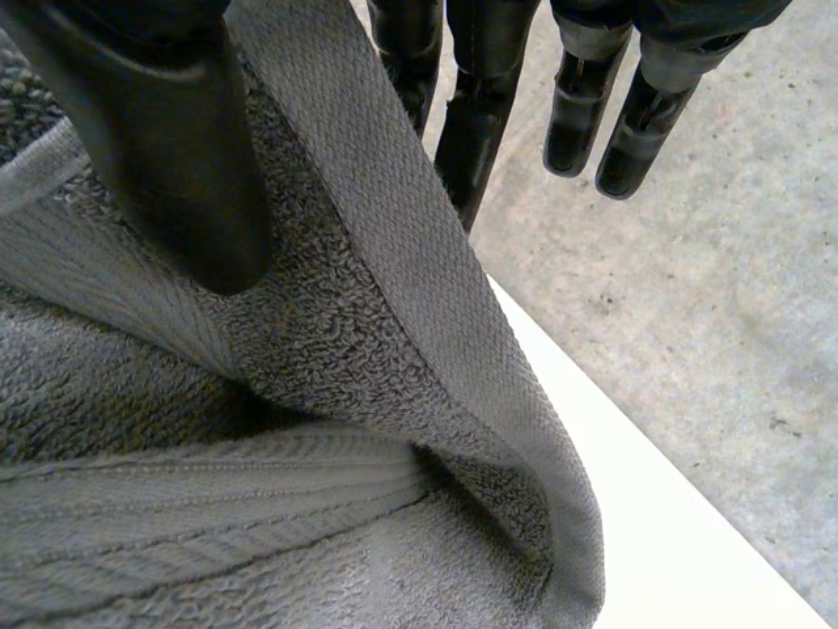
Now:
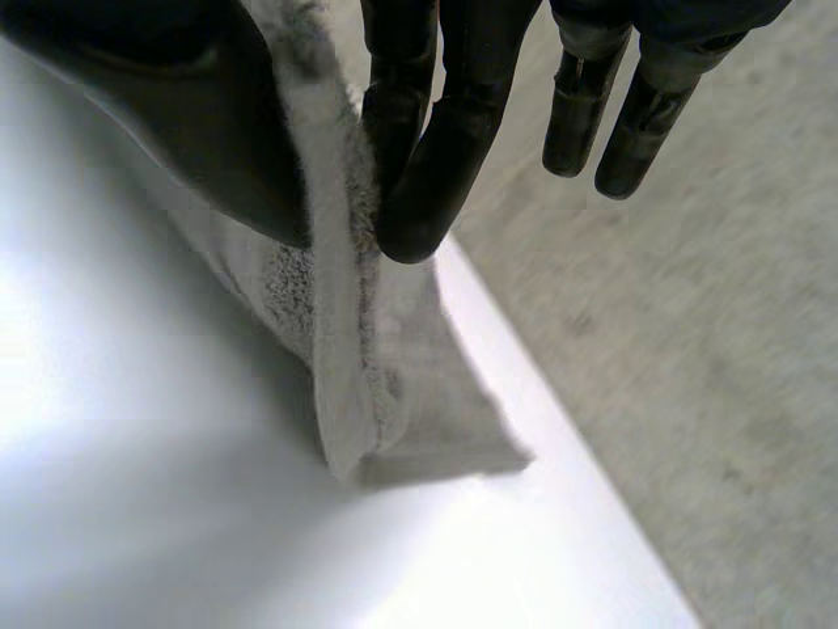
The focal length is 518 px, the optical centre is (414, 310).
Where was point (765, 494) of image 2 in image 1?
[813, 436]
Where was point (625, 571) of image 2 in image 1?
[709, 540]
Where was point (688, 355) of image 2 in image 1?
[718, 317]
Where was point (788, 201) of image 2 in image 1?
[793, 154]
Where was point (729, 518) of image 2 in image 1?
[783, 464]
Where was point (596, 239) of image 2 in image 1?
[605, 215]
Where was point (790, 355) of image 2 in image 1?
[816, 302]
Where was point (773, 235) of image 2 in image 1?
[783, 189]
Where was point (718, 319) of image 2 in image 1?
[742, 277]
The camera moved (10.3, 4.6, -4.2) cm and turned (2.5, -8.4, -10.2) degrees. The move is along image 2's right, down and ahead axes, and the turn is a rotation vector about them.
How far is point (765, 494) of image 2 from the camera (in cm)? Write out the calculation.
In image 1: (813, 436)
Lens distortion: small
Without the rotation = (813, 436) rotated by (-2.5, 8.4, 10.2) degrees = (921, 566)
Shift in x = 921 - 765 = 156 px
Pixels from centre = 921 - 414 = 507 px
Depth = (focal length * move right - pixels from centre * move ahead) / shift = (518 * 10.3 - 507 * (-4.2)) / 156 = (5335.4 - (-2129.4)) / 156 = 7464.8 / 156 = 47.9 cm
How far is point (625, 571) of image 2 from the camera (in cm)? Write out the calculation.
In image 1: (709, 540)
Lens distortion: small
Without the rotation = (709, 540) rotated by (-2.5, 8.4, 10.2) degrees = (773, 654)
Shift in x = 773 - 625 = 148 px
Pixels from centre = 773 - 414 = 359 px
Depth = (focal length * move right - pixels from centre * move ahead) / shift = (518 * 10.3 - 359 * (-4.2)) / 148 = (5335.4 - (-1507.8)) / 148 = 6843.2 / 148 = 46.2 cm
